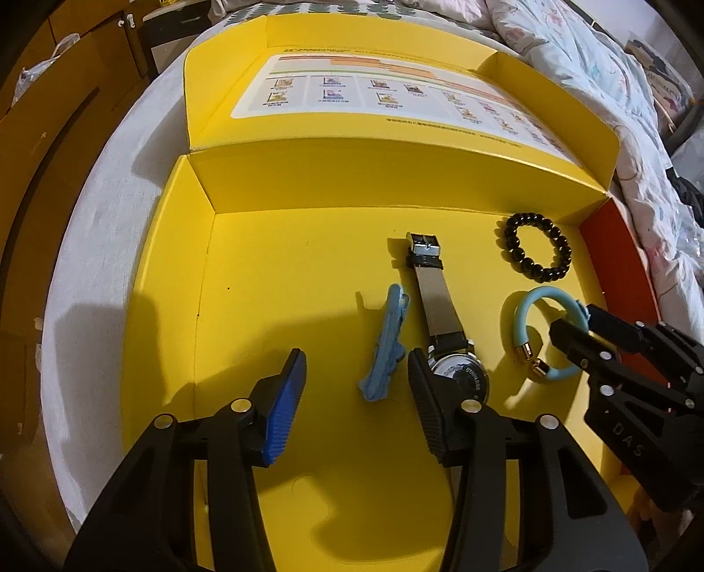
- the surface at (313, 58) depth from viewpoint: 0.200 m
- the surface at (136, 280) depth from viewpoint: 0.085 m
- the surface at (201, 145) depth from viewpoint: 0.113 m
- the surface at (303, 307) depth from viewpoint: 0.142 m
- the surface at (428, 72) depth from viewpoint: 0.210 m
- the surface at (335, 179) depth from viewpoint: 0.147 m
